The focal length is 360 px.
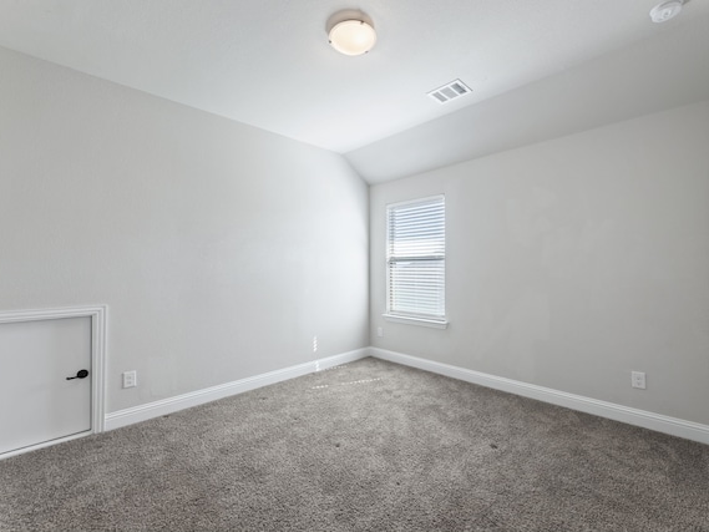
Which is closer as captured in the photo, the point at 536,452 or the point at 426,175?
the point at 536,452

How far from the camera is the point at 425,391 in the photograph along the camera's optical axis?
3.48 meters

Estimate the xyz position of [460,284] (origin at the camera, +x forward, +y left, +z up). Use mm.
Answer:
(3864, -1173, -205)

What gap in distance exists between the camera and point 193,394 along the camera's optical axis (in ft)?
10.7

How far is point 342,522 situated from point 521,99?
10.6ft

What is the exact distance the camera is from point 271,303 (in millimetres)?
3830

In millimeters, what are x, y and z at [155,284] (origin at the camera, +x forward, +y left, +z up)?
(3075, 1666, -157)

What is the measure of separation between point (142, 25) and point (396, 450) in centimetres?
314

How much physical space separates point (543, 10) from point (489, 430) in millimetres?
2775

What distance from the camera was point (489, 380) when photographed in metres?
3.57

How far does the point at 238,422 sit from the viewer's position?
115 inches

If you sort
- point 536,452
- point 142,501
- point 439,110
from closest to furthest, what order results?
point 142,501
point 536,452
point 439,110

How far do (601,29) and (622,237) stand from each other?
59.0 inches

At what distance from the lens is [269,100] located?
313cm

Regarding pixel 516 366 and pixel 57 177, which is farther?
pixel 516 366

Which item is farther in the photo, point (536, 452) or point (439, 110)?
point (439, 110)

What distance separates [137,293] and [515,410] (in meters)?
3.30

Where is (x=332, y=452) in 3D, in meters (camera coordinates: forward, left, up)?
(2.40, 0.14, -1.26)

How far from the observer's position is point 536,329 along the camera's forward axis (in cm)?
323

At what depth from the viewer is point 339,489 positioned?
2010 millimetres

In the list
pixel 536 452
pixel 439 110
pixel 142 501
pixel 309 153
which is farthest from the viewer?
pixel 309 153

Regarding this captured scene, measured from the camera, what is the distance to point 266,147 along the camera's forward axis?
3785 millimetres

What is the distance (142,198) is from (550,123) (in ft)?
11.5
